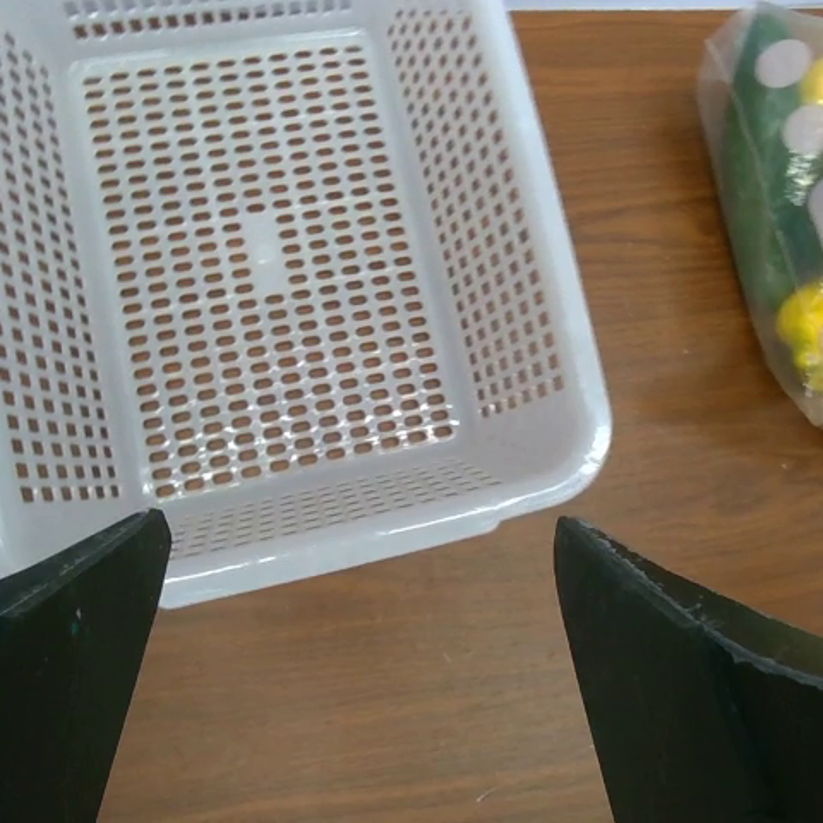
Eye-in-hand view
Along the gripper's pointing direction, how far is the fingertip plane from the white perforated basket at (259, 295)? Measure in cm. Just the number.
23.1
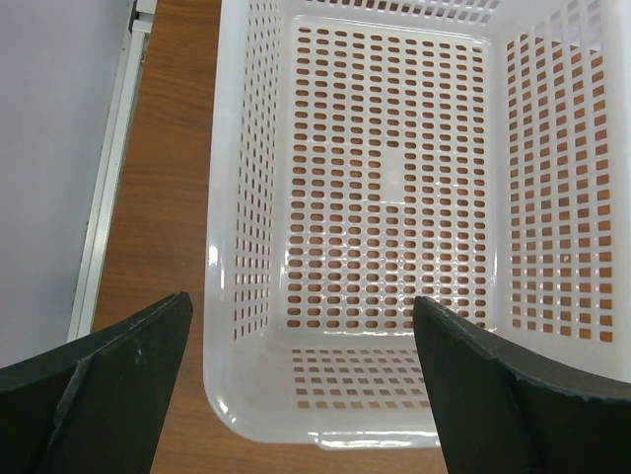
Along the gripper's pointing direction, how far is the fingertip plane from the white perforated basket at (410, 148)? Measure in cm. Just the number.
19.9
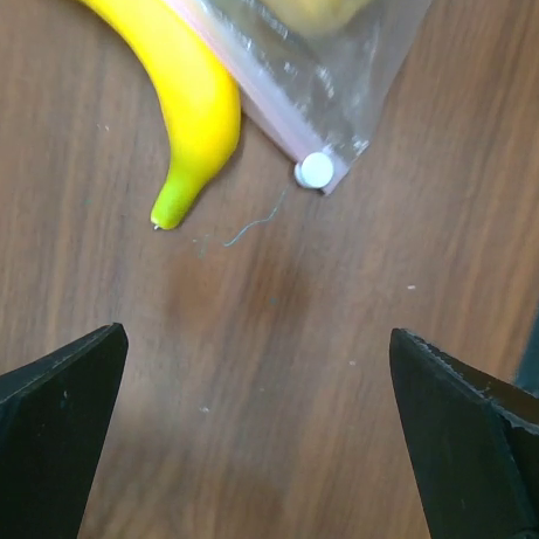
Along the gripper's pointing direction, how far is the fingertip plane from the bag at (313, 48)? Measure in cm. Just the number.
12.5
